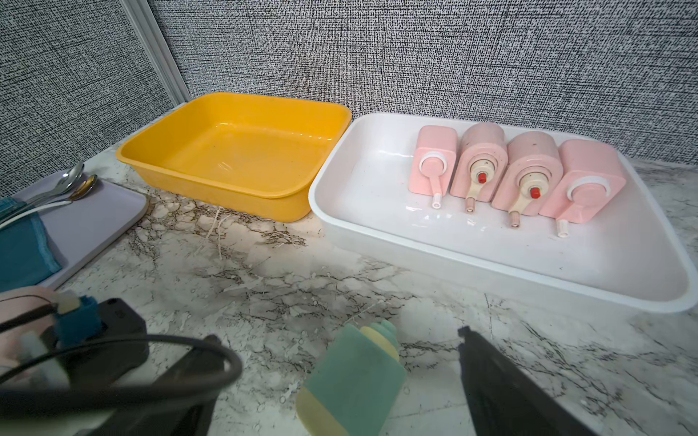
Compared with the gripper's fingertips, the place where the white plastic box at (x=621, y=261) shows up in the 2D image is higher.
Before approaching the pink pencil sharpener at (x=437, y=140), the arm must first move 0.132 m right and 0.020 m up.
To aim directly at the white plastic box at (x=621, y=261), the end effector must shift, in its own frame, down.
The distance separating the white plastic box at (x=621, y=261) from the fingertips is 0.378 m.
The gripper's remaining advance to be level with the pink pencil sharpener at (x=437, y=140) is 0.282 m.
